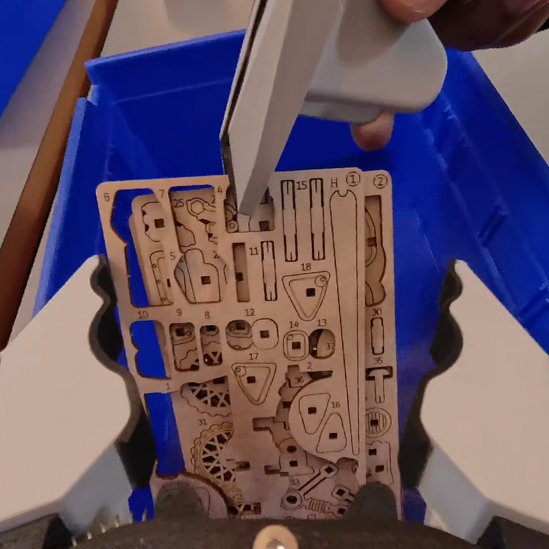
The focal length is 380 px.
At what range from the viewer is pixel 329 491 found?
158 mm

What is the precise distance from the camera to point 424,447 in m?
0.068

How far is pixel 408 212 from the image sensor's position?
27.7cm

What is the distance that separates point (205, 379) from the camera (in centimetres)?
14.5

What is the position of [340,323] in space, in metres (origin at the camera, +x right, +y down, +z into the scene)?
(0.026, 0.019, 0.144)

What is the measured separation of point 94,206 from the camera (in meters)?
0.206

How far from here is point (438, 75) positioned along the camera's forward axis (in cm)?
12.3

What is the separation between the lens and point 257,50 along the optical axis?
109 millimetres

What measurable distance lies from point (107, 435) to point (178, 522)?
24mm

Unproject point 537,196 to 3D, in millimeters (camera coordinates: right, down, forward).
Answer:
(109, -31, 157)

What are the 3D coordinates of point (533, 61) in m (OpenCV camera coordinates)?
(0.231, -0.187, 0.343)

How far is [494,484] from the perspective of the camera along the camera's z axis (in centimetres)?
6.0

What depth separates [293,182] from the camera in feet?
0.442
